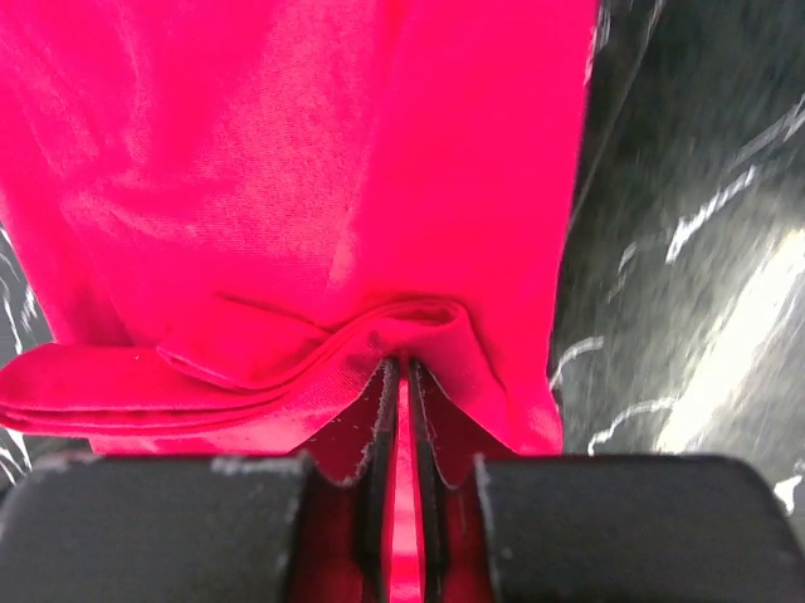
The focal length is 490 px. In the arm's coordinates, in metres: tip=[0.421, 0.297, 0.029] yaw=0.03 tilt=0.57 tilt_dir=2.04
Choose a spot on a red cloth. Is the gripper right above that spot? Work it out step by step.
Red cloth: pixel (264, 197)
Spot straight below the gripper: (401, 370)
Offset right in the image: about -0.044 m
Offset up in the image: about 0.050 m
Image right, in the arm's axes = (cos(yaw), sin(yaw)) = (cos(0.03), sin(0.03)) = (1.000, 0.030)
Image up, in the arm's axes = (-sin(yaw), cos(yaw)) = (-0.030, 1.000)
Move = offset right * image right + offset up * image up = -0.044 * (1.000, 0.030) + 0.050 * (-0.030, 1.000) = (-0.045, 0.049) m
New position = tip + move = (0.421, 0.297) + (-0.045, 0.049) = (0.376, 0.346) m
Distance to move = sqrt((-0.045)^2 + 0.049^2) = 0.067 m
Lined up (within 0.02 m)? 0.067 >= 0.02, so no
